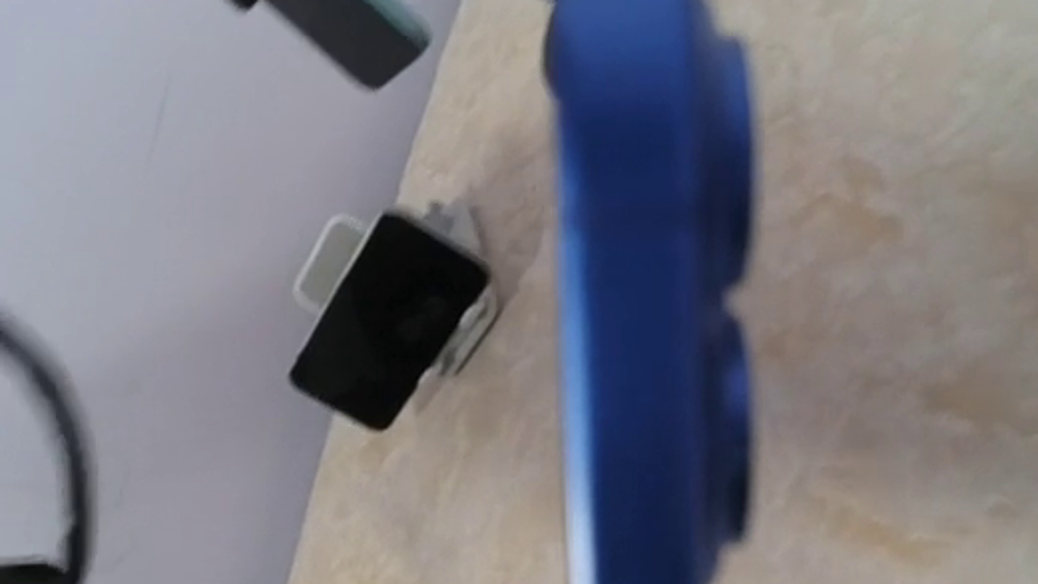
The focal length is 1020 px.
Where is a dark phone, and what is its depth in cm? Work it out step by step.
Pixel: (391, 317)
Edge pixels: (335, 293), (439, 355)
Apparent size = √((439 - 335)² + (355 - 293)²) = 121 px
Actual size ≈ 7.0 cm
Depth = focal length × actual size / apparent size = 1020 × 7.0 / 121 = 59.0 cm
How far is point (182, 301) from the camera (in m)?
0.71
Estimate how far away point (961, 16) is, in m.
0.36
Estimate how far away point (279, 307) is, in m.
0.75
